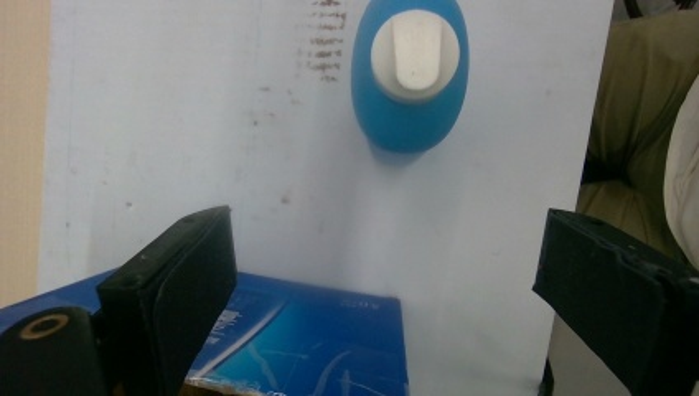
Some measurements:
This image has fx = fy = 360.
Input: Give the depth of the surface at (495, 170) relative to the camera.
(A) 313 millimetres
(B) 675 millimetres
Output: (A) 313 millimetres
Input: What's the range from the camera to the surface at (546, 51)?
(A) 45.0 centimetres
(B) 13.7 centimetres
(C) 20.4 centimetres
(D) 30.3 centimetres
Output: (D) 30.3 centimetres
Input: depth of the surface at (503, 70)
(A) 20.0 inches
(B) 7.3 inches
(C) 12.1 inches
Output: (C) 12.1 inches
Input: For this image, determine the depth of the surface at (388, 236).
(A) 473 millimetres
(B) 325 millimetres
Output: (B) 325 millimetres
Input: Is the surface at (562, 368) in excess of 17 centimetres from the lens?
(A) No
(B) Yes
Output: (B) Yes
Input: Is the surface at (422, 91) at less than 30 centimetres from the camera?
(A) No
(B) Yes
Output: (B) Yes
